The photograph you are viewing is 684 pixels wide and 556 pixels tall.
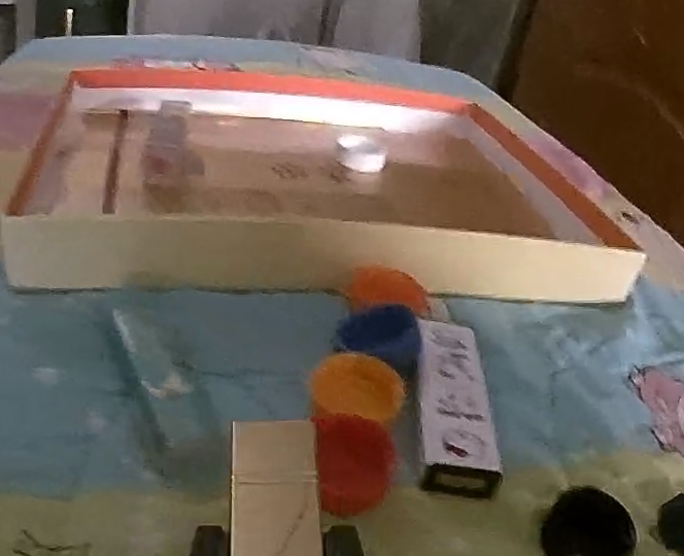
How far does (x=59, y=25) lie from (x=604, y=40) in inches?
56.87

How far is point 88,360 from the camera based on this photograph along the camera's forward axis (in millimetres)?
203

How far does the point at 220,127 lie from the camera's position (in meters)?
0.410

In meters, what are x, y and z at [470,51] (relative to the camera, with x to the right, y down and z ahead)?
(0.360, -0.634, 1.657)

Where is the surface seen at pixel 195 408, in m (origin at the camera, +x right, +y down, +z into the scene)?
(-0.047, 0.041, 0.195)

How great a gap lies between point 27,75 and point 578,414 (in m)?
0.511

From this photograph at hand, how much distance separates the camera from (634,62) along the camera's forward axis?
870 millimetres

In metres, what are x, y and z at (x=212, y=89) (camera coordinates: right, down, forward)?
(-0.088, -0.135, 0.427)

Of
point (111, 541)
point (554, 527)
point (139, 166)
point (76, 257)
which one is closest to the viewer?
point (111, 541)

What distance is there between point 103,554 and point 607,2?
3.588 feet

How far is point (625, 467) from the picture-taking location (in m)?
0.210

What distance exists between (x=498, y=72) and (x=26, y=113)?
1220mm

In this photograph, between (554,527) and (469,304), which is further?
(469,304)

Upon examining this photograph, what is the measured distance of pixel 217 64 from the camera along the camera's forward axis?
1.931 feet

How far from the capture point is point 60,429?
17.4 centimetres

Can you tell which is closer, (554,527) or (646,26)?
(554,527)

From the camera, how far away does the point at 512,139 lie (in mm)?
430

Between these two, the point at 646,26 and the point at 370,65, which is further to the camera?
the point at 646,26

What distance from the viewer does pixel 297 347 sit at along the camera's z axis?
0.759ft

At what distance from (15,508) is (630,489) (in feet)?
0.660

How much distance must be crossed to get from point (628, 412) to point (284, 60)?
52.0 cm

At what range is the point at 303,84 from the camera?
1.456ft

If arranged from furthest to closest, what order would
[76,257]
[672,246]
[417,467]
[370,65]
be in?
[370,65]
[672,246]
[76,257]
[417,467]
